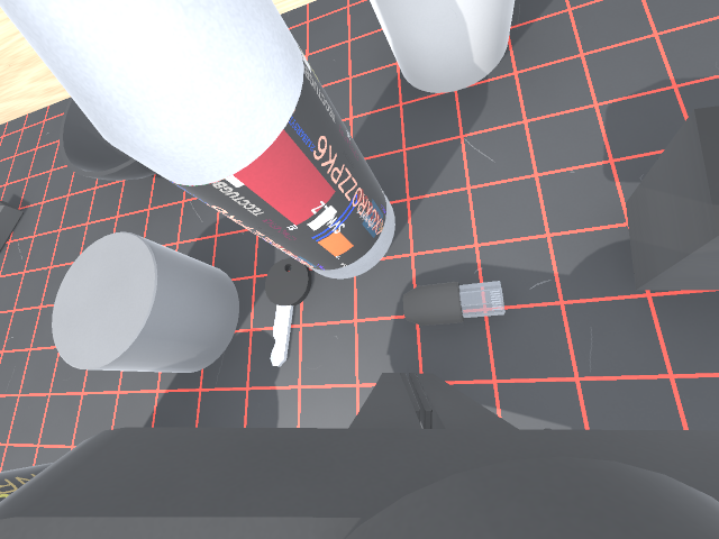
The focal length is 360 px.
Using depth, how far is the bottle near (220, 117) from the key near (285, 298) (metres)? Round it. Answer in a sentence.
distance from the bottle near (220, 117) to the key near (285, 298) is roughly 0.11 metres

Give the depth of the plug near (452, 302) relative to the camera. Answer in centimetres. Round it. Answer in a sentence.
The plug near (452, 302) appears at a camera distance of 14 centimetres.

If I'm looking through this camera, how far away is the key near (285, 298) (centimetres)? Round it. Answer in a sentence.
In this image, the depth of the key near (285, 298) is roughly 17 centimetres.

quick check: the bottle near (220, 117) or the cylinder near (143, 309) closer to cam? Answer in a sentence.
Looking at the bottle near (220, 117) and the cylinder near (143, 309), the camera sits closer to the bottle.

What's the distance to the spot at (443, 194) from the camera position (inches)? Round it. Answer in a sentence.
From where the picture was taken, the spot at (443, 194) is about 6 inches away.

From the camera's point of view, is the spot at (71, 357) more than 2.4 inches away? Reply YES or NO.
YES

